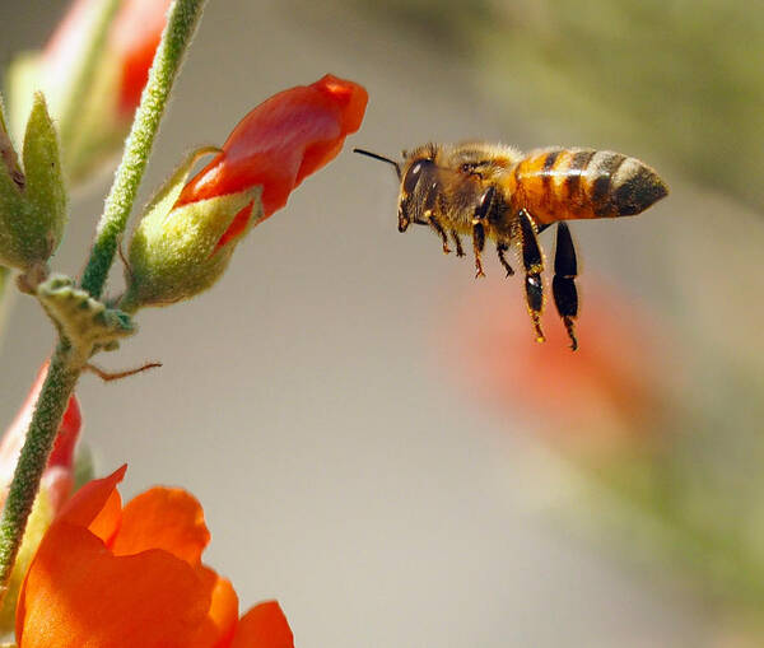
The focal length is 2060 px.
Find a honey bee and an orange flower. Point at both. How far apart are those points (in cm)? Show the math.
Honey bee: pixel (520, 206), depth ≈ 11.1 cm
Orange flower: pixel (236, 189), depth ≈ 8.5 cm
Difference in the image plane ≈ 1.4 cm
Depth difference = 11.1 − 8.5 = 2.6 cm
Distance = √(difference in the image plane² + depth difference²) = √(1.4² + 2.6²) = 3.0 cm
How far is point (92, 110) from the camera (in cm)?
10.4
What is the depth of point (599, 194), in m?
0.11
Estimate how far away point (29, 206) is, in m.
0.08
